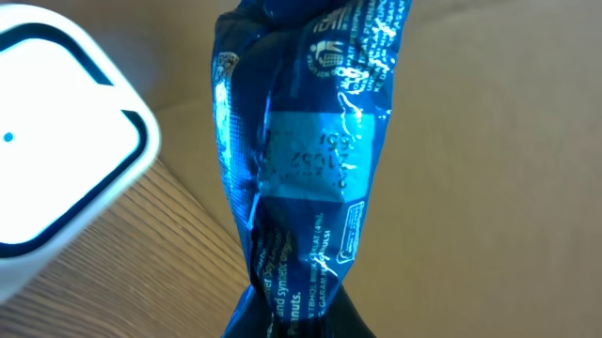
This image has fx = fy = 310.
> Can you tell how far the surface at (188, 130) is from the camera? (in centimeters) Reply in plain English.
Looking through the camera, the surface at (188, 130) is about 26 centimetres away.
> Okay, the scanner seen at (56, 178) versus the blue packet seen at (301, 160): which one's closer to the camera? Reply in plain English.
Looking at the scanner seen at (56, 178) and the blue packet seen at (301, 160), the camera sits closer to the blue packet.
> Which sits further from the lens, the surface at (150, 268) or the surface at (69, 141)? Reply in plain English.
Comparing the surface at (69, 141) with the surface at (150, 268), the object at greater depth is the surface at (150, 268).
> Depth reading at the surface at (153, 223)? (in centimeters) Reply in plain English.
In this image, the depth of the surface at (153, 223) is roughly 26 centimetres.
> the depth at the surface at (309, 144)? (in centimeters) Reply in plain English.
From the viewpoint of this photo, the surface at (309, 144) is 6 centimetres away.
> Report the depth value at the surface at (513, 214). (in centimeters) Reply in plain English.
The depth of the surface at (513, 214) is 26 centimetres.
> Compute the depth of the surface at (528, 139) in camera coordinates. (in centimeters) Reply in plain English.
From the lens, the surface at (528, 139) is about 21 centimetres away.
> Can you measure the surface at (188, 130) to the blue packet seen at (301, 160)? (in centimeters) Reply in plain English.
Measured point to point, the surface at (188, 130) and the blue packet seen at (301, 160) are 22 centimetres apart.
